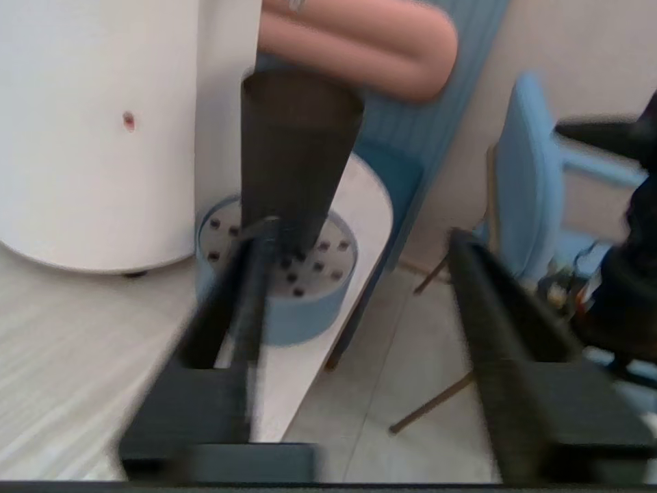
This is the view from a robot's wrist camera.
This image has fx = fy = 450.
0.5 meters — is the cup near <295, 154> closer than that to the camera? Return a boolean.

true

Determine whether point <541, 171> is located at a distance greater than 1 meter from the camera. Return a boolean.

false

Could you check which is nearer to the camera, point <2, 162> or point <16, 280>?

point <2, 162>

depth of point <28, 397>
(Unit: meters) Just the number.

0.261

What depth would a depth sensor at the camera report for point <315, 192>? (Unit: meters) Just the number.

0.289

